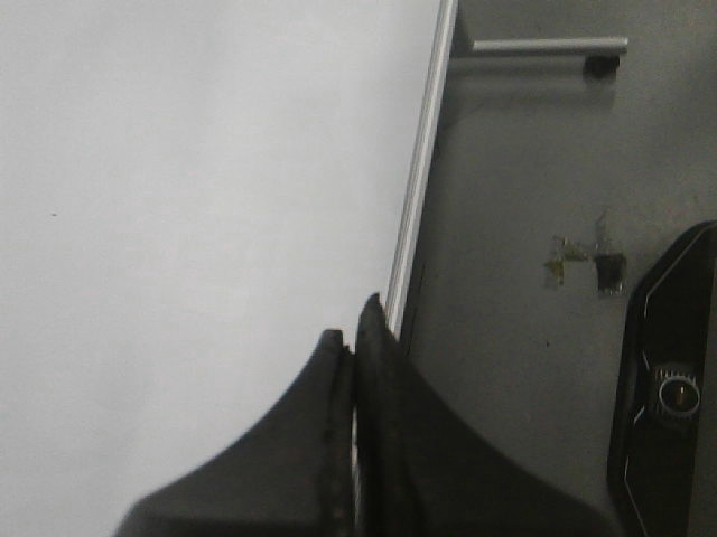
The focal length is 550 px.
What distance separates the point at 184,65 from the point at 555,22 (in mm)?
1046

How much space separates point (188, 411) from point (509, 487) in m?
0.281

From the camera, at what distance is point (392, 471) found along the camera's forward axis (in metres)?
0.074

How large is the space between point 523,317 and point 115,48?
0.898m

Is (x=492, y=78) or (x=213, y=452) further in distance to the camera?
(x=492, y=78)

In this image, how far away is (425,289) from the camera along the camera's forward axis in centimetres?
111.6

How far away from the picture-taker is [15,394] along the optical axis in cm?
26.5

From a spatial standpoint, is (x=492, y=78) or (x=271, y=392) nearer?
(x=271, y=392)

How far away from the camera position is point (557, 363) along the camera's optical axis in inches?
39.19

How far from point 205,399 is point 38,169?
0.151m

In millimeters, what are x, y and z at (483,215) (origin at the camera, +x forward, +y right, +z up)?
(1114, 251, 58)

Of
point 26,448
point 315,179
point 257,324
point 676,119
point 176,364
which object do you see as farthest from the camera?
point 676,119

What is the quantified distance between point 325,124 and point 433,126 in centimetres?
9.5

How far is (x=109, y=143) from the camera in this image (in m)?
0.290

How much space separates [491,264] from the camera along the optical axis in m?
1.083

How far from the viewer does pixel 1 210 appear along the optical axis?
10.33 inches

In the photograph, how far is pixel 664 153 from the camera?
1.021 meters

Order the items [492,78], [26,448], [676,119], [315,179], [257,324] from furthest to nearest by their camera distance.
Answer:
1. [492,78]
2. [676,119]
3. [315,179]
4. [257,324]
5. [26,448]

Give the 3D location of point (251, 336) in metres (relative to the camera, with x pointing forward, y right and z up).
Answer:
(0.335, -0.066, -0.056)

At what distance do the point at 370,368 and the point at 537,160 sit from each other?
1.074 m

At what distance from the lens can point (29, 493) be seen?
0.880ft

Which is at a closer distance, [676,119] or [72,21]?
[72,21]

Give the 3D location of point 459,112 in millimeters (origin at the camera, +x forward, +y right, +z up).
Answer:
(1189, 217, 284)
